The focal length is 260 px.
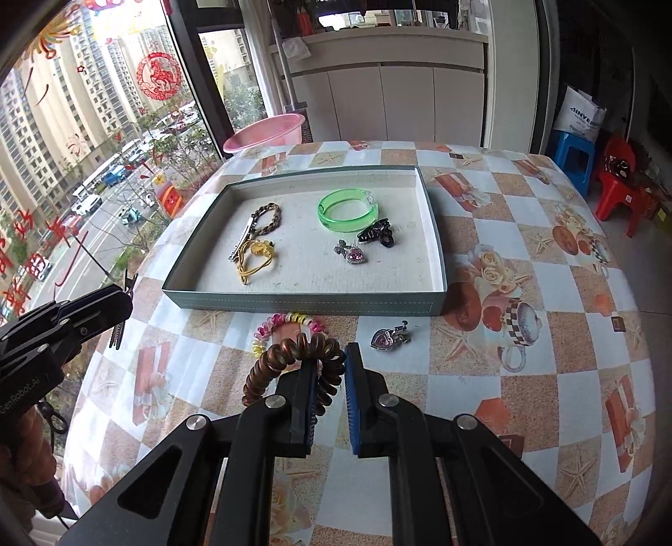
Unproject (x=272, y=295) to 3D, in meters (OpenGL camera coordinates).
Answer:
(-0.049, -0.008, -0.218)

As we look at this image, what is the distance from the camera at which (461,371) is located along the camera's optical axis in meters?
0.180

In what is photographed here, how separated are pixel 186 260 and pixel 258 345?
0.517 ft

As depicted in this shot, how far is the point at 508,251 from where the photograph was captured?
23.9cm

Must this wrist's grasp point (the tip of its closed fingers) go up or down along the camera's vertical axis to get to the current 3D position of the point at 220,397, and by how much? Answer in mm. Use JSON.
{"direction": "down", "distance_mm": 63}

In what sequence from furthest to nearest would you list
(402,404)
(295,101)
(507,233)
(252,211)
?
(295,101) > (252,211) > (507,233) > (402,404)

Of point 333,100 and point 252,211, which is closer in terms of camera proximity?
point 252,211

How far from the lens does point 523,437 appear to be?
13.3 centimetres

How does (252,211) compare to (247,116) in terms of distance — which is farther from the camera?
(247,116)

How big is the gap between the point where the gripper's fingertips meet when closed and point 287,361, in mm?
33

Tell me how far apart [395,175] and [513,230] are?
174 millimetres

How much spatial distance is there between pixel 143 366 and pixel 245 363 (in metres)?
0.139

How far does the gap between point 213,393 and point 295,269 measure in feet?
0.498

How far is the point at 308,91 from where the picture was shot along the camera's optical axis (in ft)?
3.851

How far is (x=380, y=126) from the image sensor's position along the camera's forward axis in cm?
129.4

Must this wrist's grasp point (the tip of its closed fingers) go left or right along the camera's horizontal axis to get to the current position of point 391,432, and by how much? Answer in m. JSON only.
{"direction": "right", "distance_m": 0.018}

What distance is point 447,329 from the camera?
0.205 m

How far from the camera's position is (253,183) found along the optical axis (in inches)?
14.28

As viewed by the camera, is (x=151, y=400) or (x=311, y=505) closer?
(x=311, y=505)

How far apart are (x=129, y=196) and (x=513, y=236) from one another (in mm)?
1081

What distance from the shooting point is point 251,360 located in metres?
0.221

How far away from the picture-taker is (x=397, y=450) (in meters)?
0.059

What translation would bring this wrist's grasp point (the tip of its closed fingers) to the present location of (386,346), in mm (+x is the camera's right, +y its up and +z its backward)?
(45, -12, -74)

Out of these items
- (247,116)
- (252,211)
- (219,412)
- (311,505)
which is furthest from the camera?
(247,116)

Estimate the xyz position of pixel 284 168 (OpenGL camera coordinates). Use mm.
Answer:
(-83, 218, -437)

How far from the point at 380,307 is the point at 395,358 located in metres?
0.045

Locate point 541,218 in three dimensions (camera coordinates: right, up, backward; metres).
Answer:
(0.293, 0.095, -0.258)
